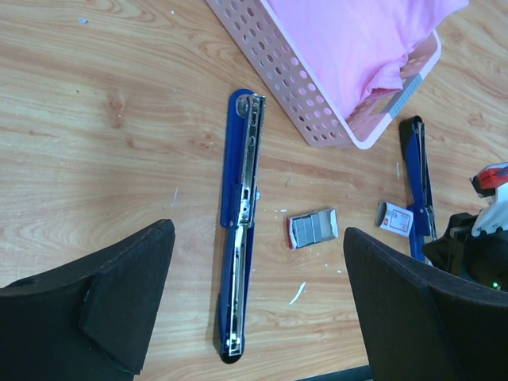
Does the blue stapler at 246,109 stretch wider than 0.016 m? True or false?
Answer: true
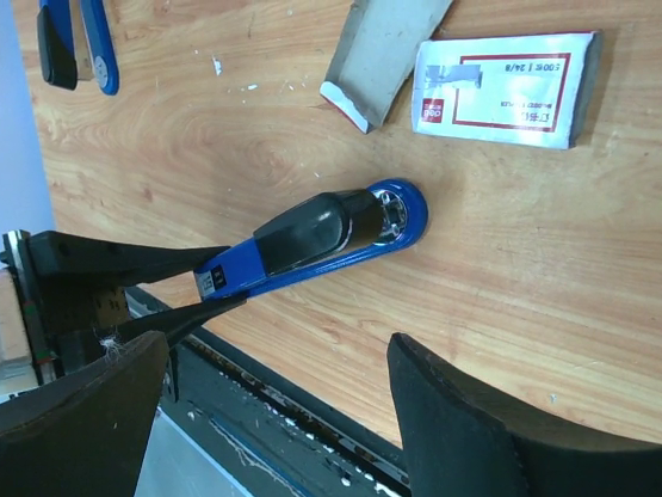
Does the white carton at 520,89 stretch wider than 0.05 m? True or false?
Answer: false
